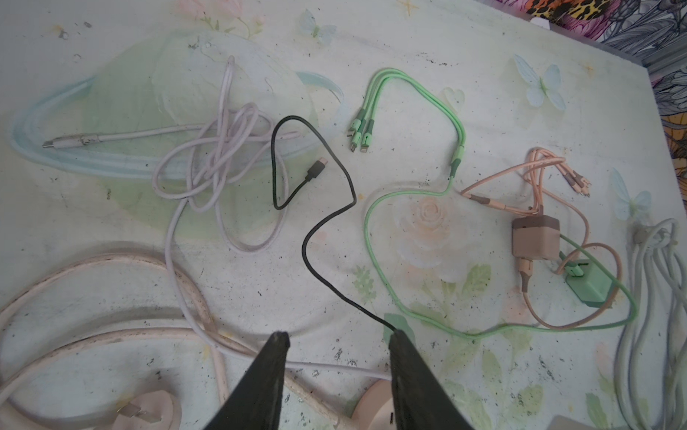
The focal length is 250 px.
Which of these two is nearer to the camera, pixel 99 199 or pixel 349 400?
pixel 99 199

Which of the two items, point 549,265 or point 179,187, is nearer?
point 179,187

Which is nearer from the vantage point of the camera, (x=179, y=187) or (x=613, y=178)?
(x=179, y=187)

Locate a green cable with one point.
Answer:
[362,128]

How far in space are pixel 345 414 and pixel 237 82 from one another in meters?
0.308

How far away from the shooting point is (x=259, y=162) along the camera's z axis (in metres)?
0.237

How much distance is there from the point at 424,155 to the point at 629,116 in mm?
475

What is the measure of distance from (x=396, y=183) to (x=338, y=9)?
21.1cm

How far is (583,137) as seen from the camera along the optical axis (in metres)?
0.412

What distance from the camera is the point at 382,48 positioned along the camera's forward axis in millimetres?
307

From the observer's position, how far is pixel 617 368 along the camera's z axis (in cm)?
34.8

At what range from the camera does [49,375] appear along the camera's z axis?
0.170m

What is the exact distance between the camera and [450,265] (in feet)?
0.947

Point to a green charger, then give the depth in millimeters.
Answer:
(587, 289), 326 millimeters

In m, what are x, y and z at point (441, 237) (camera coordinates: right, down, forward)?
(0.113, 0.023, 0.291)

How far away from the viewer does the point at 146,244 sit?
199 mm

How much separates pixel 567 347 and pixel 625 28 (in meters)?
0.591

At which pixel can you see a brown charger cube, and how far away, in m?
[535,237], 0.295 m

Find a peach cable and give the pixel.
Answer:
(489, 202)

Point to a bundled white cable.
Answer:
(647,237)

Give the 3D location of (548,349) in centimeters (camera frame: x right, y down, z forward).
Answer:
(25.0, 15.3, 31.6)

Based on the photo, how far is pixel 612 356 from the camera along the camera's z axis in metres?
0.350
